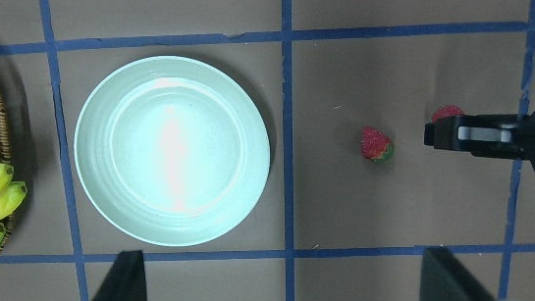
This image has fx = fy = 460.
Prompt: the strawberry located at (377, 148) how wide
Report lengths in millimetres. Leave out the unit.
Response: 29

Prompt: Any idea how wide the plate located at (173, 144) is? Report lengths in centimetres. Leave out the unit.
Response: 19.6

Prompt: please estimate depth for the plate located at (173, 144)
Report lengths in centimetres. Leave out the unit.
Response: 47.6

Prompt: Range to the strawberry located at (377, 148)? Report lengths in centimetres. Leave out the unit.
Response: 45.0

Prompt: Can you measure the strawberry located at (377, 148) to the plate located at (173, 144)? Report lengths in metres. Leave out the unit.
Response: 0.206

